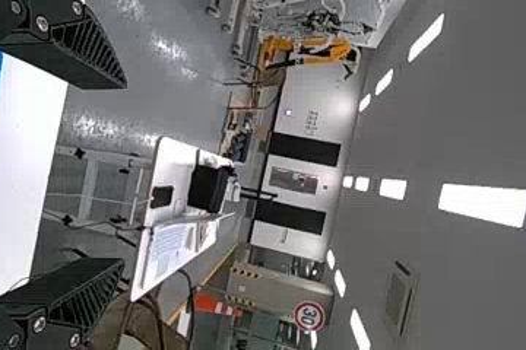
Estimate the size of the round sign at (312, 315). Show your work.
Real span ≈ 44.2 cm
Opposite edges: (294, 315), (325, 315)
Apparent span = 325 - 294 = 31 px
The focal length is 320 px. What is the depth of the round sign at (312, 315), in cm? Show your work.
Distance from the camera = focal length × real span / apparent span = 320 × 44.2 / 31 = 456.3 cm
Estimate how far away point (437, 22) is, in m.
4.57
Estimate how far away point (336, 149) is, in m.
9.62
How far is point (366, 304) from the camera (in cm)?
503.8
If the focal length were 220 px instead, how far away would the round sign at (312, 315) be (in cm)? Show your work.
Distance from the camera = focal length × real span / apparent span = 220 × 44.2 / 31 = 313.7 cm
